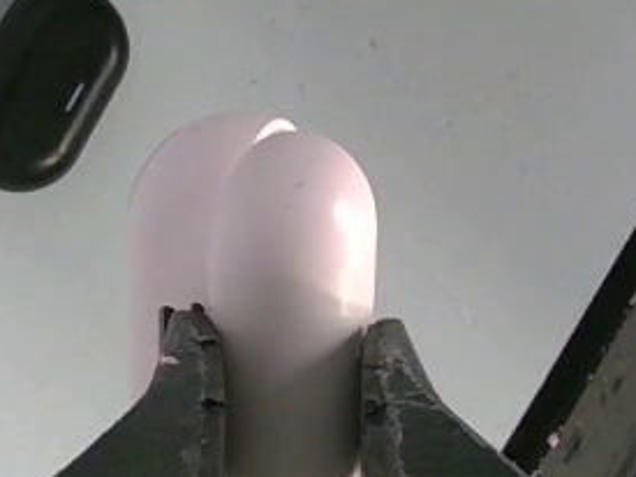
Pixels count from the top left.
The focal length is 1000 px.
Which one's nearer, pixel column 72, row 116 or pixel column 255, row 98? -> Pixel column 72, row 116
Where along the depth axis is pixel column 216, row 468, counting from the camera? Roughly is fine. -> 4 in
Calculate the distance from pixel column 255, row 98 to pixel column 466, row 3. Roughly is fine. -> 4 in
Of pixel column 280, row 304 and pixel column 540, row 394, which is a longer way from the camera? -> Pixel column 540, row 394
